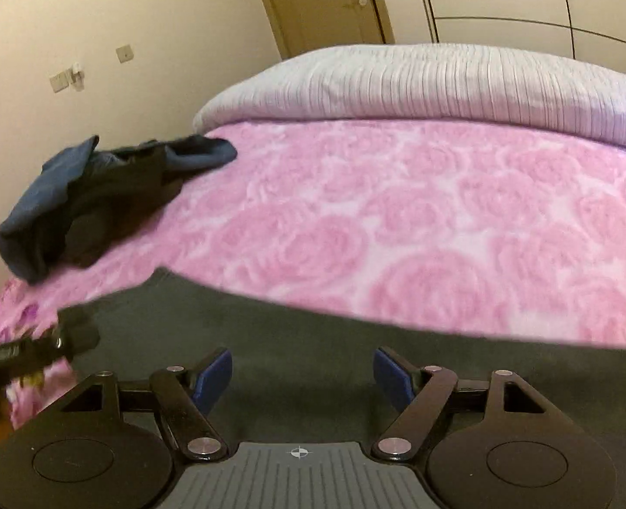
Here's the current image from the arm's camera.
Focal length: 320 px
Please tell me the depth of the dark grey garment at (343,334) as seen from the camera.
8.6 inches.
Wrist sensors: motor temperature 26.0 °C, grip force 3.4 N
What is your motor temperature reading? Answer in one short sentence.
My motor temperature is 26.0 °C.
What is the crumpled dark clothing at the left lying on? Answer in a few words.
On the pink bedding
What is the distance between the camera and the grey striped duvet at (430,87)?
20.4 inches.
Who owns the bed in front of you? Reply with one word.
Unknown
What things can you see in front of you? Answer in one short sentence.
I can see a bed with pink rose-patterned bedding, a rolled striped duvet, dark cloth items, wall sockets, a door and my gripper.
